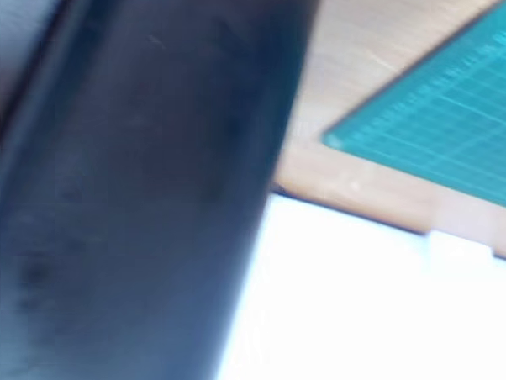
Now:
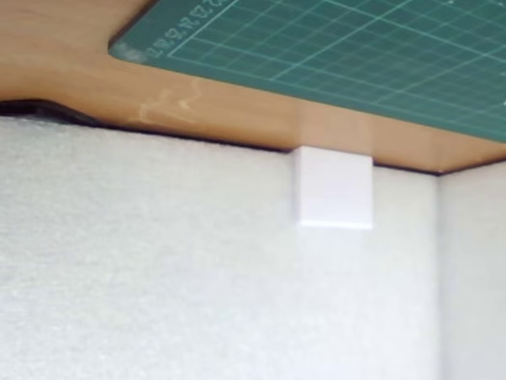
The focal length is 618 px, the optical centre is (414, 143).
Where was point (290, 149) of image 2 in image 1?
[425, 232]
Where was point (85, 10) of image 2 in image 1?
[315, 110]
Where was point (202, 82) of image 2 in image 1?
[374, 167]
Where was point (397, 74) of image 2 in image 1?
out of view
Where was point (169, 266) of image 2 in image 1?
[327, 312]
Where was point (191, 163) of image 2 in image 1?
[350, 233]
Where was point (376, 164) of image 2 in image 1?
[495, 255]
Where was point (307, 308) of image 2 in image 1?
[427, 370]
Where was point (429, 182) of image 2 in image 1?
out of view
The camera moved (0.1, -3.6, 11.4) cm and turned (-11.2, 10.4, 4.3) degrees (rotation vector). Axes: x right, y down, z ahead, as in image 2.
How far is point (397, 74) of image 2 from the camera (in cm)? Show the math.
Match in image 1: out of view, so can't triangulate
Depth ≈ 36.4 cm
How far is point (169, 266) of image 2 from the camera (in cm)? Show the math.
Match in image 1: (327, 312)
Lens distortion: small
Corrected for the turn = (327, 312) rotated by (11.2, -10.4, -4.3) degrees = (222, 202)
Shift in y = 202 - 266 = -64 px
Pixels from centre = 202 - 143 = 59 px
Depth = (focal length × move down - pixels from centre × move ahead) / shift = (618 × (-3.6) - 59 × 11.4) / (-64) = (-2224.8 - 672.6) / (-64) = -2897.4 / (-64) = 45.3 cm
